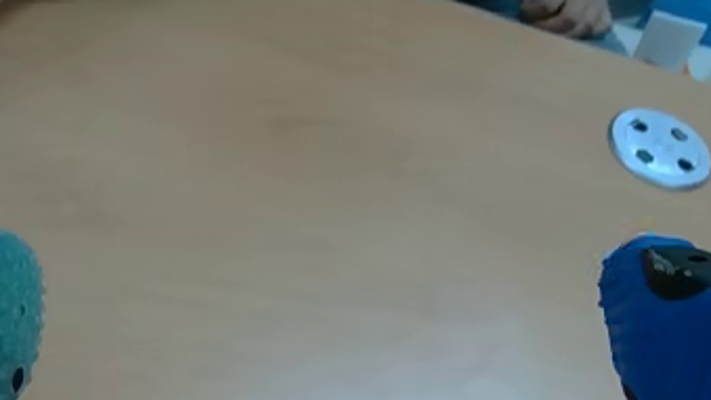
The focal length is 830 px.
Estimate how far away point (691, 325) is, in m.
0.102
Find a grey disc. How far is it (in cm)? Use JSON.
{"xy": [659, 145], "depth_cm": 55.7}
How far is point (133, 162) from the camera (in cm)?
44.9
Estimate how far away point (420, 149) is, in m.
0.506
